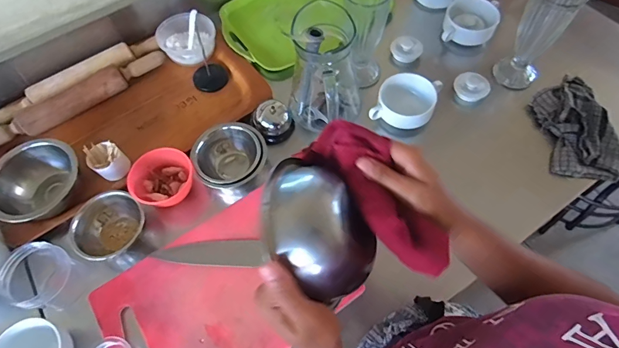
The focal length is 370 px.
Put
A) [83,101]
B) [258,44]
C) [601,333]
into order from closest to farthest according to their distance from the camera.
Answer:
1. [601,333]
2. [83,101]
3. [258,44]

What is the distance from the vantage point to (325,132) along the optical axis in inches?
13.24

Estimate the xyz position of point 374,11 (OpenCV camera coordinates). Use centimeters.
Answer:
(10.7, -26.6, 60.9)

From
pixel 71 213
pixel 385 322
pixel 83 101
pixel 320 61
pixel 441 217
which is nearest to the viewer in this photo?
pixel 441 217

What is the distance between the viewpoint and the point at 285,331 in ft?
0.947

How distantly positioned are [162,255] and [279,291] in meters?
0.383

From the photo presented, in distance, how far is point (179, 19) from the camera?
78.3 cm

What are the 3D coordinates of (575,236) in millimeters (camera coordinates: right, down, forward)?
(1091, 256, 1510)

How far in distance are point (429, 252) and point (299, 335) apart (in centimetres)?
11.9

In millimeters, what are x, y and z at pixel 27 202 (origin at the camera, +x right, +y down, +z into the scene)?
(-477, 48, 640)

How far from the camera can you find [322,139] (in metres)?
0.340

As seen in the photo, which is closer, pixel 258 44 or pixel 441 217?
pixel 441 217

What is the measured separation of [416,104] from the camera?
27.20 inches

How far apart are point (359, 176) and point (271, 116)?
0.403 meters

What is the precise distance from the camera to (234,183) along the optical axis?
2.087 feet

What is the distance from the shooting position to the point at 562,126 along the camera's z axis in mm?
675

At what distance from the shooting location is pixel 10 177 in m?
0.618

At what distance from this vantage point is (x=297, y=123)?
27.70 inches

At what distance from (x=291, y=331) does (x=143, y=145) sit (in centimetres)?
55.0

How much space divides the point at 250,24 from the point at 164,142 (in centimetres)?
32.2

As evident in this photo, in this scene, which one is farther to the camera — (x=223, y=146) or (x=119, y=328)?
(x=223, y=146)

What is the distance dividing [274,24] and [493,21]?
47.8cm

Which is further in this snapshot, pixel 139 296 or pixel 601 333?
pixel 139 296
